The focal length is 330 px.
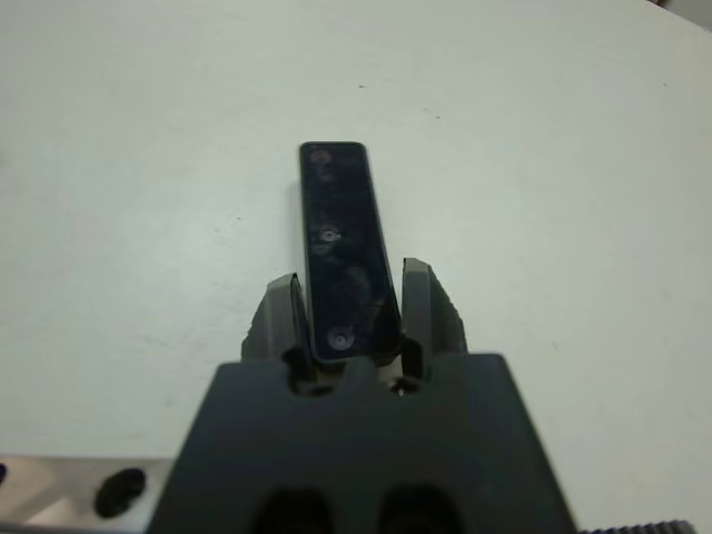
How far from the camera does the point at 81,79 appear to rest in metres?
0.148

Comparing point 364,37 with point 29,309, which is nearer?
point 29,309

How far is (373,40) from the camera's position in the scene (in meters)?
0.206

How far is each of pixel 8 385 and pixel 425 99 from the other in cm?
21.1

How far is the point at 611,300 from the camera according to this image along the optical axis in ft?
0.460

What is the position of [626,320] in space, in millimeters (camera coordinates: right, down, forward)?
(108, 15, 137)

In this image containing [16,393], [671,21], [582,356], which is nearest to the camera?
[16,393]

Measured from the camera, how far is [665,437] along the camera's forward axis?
0.115 m

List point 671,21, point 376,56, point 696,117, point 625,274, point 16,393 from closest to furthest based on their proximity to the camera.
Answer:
point 16,393
point 625,274
point 376,56
point 696,117
point 671,21

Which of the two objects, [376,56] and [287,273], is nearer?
[287,273]

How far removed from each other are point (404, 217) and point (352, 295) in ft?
0.180

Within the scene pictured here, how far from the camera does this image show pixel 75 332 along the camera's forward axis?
98 millimetres

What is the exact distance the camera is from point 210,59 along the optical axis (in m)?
0.170

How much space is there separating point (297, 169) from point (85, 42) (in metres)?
0.136

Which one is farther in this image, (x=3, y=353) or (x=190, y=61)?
(x=190, y=61)

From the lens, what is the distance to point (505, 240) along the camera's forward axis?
14.6 cm

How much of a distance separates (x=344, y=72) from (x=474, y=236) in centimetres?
12.1

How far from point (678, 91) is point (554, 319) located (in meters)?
0.275

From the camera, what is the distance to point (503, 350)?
0.393ft

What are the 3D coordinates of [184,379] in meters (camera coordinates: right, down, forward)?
(-0.054, 0.028, 0.098)

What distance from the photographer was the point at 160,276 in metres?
0.111

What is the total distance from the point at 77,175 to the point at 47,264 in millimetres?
40

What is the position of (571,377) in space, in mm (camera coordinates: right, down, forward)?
(74, 34, 120)
